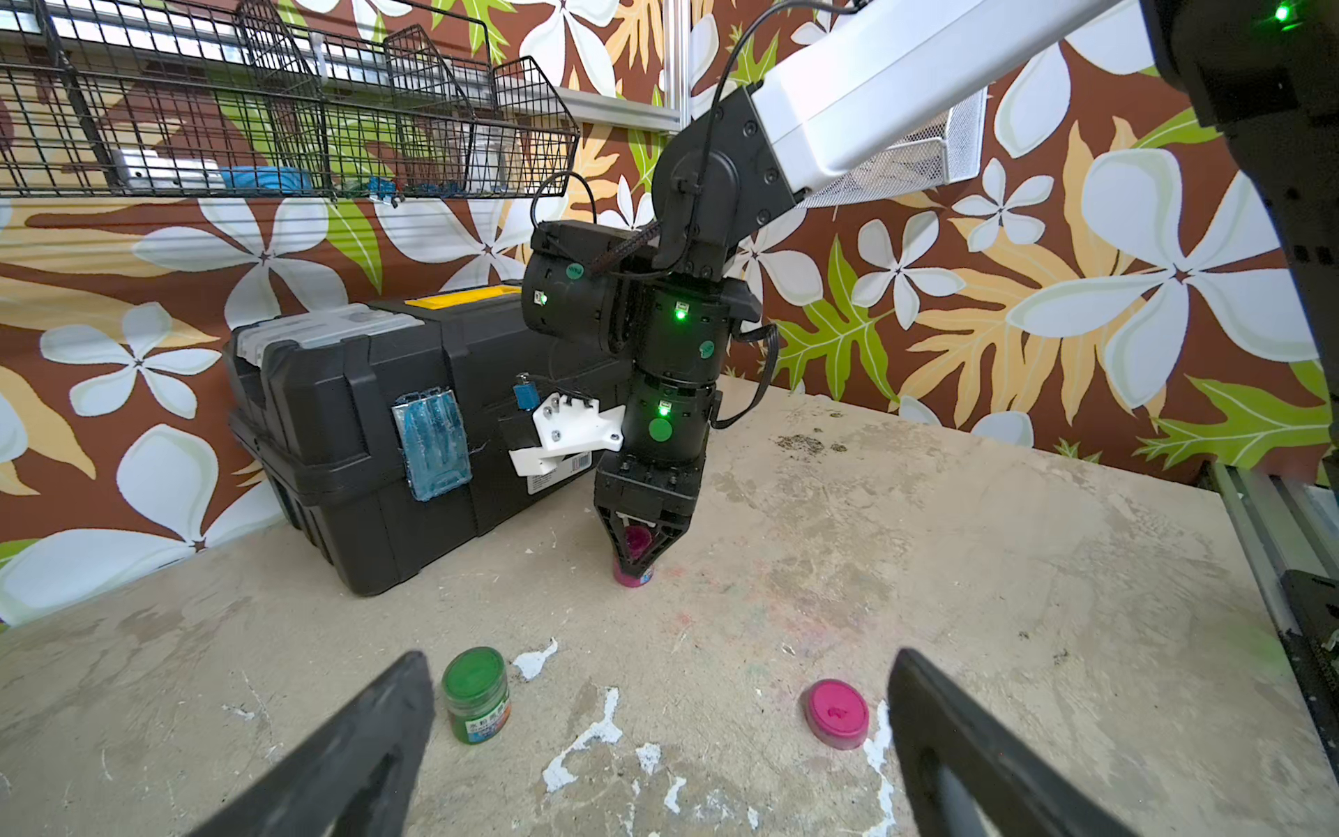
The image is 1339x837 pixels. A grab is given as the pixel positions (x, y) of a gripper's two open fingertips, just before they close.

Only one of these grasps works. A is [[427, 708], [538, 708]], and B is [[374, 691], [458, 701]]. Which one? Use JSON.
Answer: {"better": "A", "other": "finger_hits_object"}

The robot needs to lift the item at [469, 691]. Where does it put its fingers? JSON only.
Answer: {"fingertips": [[430, 734], [528, 686]]}

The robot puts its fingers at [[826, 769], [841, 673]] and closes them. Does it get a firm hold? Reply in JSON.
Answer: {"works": true}

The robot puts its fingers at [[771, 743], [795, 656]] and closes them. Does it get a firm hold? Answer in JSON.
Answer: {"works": false, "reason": "misses"}

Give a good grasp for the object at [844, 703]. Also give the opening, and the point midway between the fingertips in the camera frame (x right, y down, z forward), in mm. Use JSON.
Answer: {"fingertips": [[787, 696], [887, 739]], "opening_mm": 56, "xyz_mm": [99, 166, 274]}

